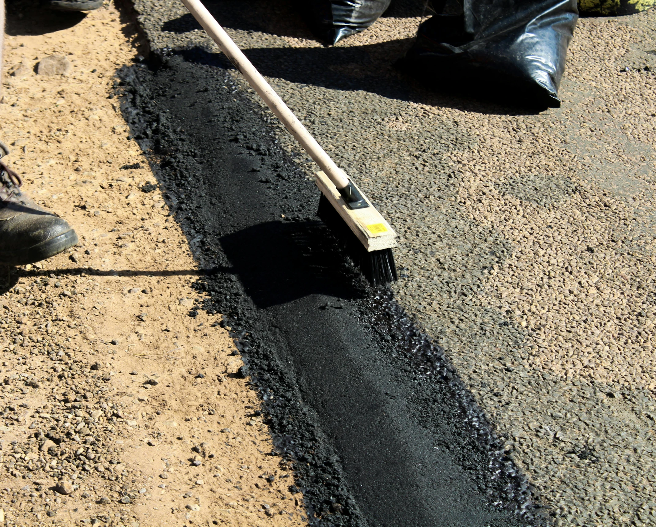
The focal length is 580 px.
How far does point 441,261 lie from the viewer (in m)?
2.36

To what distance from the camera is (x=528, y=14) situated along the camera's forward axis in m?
3.18

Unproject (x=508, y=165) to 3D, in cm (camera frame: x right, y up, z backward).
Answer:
(90, 49, -287)

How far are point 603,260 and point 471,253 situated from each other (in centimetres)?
56

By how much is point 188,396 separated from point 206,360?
0.15m

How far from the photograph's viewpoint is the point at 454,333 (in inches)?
82.6

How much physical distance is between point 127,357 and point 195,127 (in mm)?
1402

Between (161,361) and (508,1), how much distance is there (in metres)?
2.62

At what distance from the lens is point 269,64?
3398 millimetres

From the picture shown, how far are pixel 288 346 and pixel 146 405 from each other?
51 cm

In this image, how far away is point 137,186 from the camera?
105 inches

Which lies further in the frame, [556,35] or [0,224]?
[556,35]

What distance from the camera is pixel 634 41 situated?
3.93m

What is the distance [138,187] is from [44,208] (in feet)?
1.43

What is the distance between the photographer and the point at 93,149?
9.30ft

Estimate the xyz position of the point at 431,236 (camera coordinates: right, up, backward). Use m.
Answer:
(0.44, 0.12, -2.46)

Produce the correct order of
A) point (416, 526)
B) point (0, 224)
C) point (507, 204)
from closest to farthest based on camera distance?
point (416, 526)
point (0, 224)
point (507, 204)

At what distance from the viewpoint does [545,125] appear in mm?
3156

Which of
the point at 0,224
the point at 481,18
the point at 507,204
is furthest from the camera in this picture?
the point at 481,18

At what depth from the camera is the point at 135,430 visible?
5.89 ft

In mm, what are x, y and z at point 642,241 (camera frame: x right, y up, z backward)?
(1369, 97, -2516)

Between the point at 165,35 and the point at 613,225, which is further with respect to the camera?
the point at 165,35

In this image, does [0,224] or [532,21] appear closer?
[0,224]
